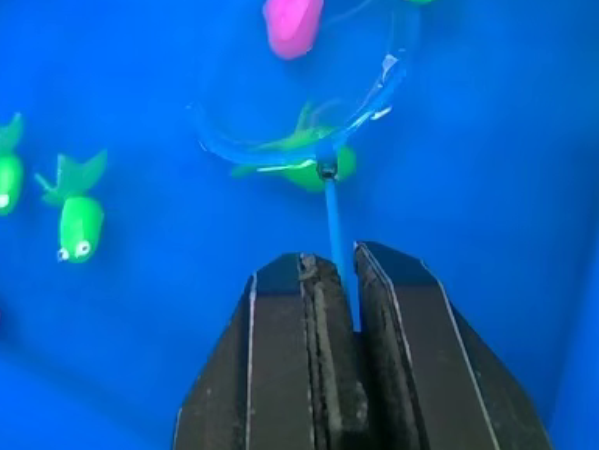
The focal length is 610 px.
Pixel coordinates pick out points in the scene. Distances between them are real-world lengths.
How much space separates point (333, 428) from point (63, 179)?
186mm

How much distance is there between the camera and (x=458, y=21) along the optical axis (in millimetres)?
161

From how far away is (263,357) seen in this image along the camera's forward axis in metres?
0.07

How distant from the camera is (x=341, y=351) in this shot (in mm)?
67

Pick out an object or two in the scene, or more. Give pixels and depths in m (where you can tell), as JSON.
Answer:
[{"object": "pink fish", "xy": [293, 3], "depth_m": 0.166}, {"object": "green fish", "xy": [341, 162]}, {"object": "net", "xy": [302, 123]}]

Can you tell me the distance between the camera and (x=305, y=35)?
16.9 centimetres

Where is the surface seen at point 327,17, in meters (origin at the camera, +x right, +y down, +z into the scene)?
(0.008, -0.061, 0.179)

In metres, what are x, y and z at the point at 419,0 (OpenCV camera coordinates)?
(0.032, -0.060, 0.163)

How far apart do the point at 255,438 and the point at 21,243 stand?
203 mm

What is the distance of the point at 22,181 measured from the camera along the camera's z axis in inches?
9.35

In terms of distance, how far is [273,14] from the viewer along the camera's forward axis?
0.17 m

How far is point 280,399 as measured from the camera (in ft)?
0.20

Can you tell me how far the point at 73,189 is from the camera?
0.22 m
